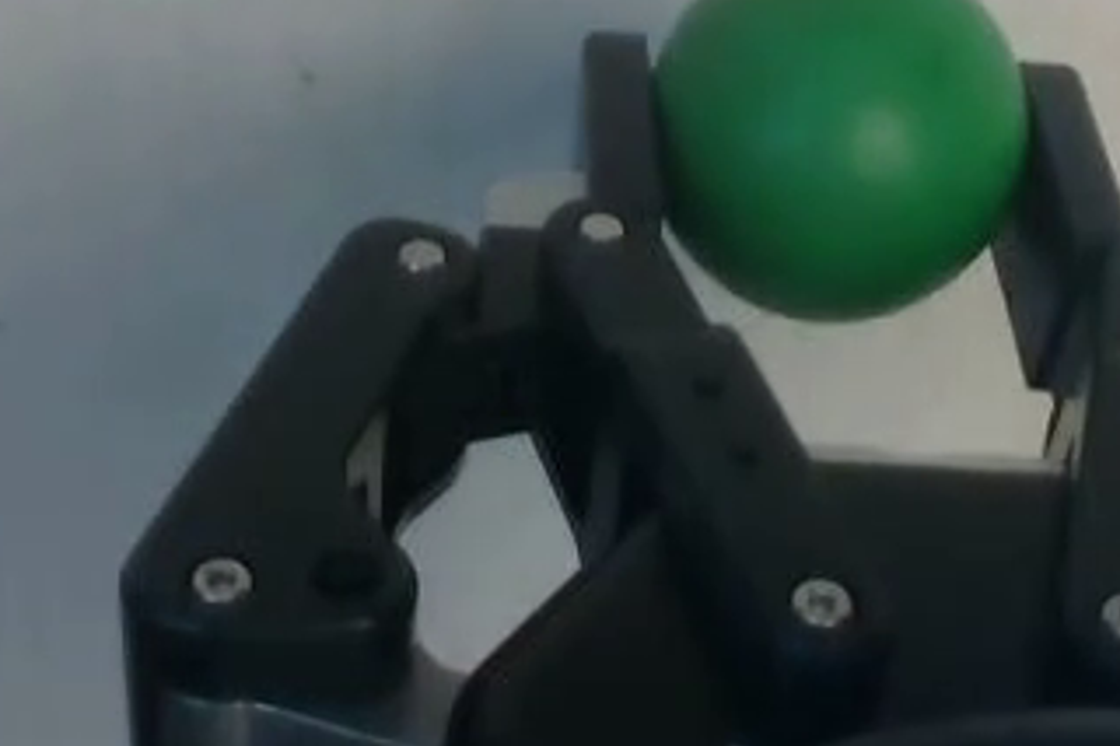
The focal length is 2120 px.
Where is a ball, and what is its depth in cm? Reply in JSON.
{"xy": [838, 89], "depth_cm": 19.8}
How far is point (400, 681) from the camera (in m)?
0.154
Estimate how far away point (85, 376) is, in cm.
34.9
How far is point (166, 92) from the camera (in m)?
0.320
